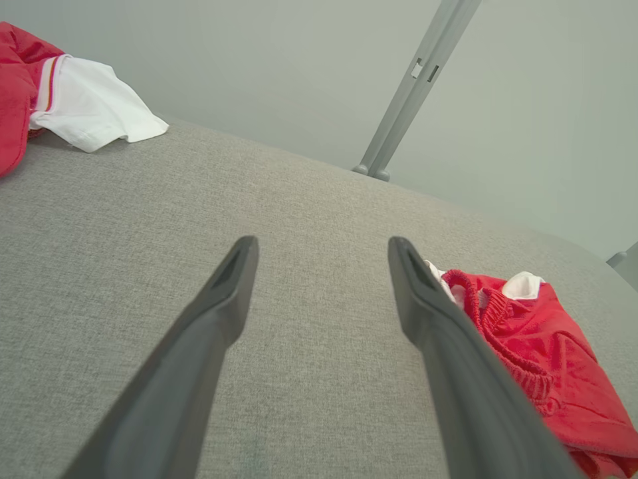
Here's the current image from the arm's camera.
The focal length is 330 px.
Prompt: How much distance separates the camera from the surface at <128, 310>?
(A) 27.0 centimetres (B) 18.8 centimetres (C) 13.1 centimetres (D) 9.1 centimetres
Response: (B) 18.8 centimetres

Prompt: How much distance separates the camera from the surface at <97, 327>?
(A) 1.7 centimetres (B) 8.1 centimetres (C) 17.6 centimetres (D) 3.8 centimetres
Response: (C) 17.6 centimetres

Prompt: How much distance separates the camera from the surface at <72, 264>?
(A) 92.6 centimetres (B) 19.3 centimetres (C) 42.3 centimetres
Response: (B) 19.3 centimetres

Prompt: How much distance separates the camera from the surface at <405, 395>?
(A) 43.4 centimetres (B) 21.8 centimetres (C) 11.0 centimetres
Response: (B) 21.8 centimetres

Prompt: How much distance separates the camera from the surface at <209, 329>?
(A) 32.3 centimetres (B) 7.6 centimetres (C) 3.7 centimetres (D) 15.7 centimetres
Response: (B) 7.6 centimetres

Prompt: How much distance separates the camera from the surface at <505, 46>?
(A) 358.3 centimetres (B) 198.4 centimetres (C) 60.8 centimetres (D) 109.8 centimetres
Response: (C) 60.8 centimetres

